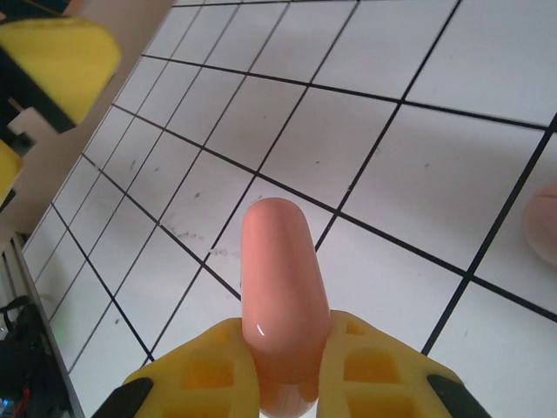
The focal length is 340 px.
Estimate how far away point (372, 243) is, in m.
0.24
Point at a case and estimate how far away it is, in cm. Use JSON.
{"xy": [282, 279], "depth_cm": 8.4}
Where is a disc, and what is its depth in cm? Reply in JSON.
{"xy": [546, 222], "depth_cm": 17.8}
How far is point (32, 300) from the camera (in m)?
0.50
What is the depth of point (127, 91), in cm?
57.7
